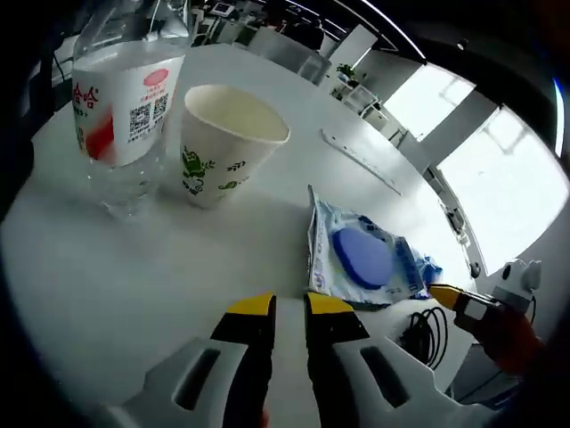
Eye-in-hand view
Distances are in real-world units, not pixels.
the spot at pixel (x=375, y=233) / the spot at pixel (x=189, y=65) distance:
49.3 centimetres
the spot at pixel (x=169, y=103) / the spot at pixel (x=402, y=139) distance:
156.7 centimetres
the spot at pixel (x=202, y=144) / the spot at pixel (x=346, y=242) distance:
17.0 centimetres
